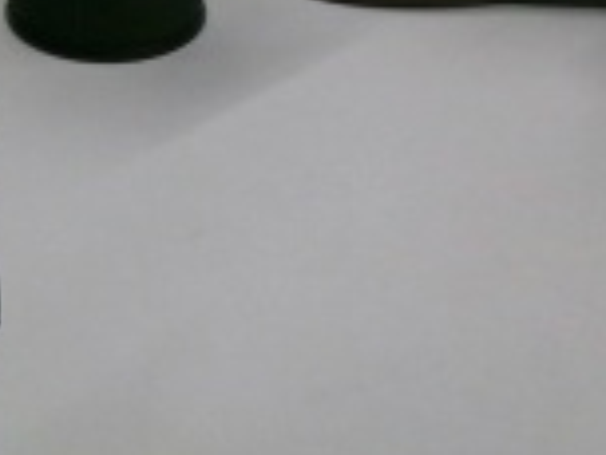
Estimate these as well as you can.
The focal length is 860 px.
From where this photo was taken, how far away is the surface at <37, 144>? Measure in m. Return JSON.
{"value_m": 0.297}
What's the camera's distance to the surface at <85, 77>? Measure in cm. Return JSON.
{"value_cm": 33.1}
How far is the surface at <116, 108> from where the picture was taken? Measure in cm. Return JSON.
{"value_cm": 31.8}
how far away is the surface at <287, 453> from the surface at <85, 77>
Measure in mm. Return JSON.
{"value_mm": 179}
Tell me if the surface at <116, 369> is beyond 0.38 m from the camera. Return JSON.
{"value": false}
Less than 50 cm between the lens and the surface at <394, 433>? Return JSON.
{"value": true}
